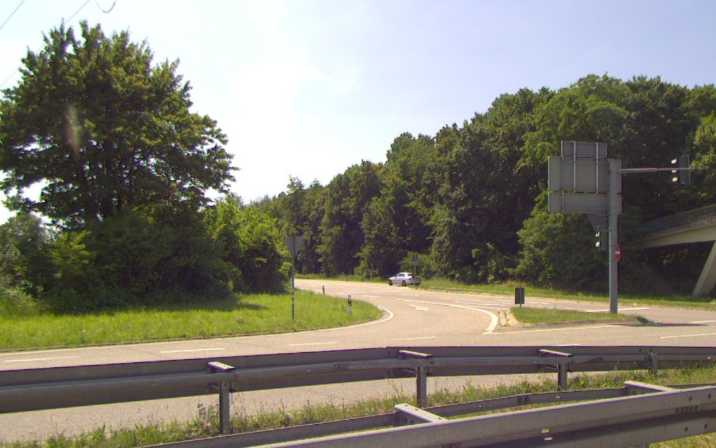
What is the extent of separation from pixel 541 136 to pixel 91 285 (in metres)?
43.1

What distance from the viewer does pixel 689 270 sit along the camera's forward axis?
55.3m

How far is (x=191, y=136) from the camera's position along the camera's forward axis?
27.2 meters

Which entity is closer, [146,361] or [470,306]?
[146,361]

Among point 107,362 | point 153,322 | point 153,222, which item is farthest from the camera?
point 153,222

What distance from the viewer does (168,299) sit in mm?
22743

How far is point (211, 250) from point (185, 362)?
17.9 m

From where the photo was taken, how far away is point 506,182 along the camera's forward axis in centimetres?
6773

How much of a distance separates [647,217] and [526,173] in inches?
545

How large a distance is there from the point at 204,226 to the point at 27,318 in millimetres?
12609

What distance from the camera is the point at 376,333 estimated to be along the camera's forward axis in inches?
643

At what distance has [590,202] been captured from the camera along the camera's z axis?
77.6 feet

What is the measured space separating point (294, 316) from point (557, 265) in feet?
129

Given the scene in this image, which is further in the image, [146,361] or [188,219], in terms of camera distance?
[188,219]

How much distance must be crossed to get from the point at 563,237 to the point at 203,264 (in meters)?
38.5

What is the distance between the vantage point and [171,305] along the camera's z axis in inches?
850

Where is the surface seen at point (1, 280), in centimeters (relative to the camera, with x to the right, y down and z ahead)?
(-1187, 181, 2025)

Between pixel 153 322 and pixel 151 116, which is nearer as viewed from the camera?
pixel 153 322

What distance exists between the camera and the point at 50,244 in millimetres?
22531

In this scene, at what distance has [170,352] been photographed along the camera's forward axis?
38.9 ft

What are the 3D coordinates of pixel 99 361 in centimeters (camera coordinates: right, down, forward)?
(-454, 231, 1062)

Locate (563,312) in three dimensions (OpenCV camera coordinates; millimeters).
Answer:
(6990, 2936, 21017)

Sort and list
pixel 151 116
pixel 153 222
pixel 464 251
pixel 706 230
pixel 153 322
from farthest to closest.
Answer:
pixel 464 251, pixel 706 230, pixel 151 116, pixel 153 222, pixel 153 322
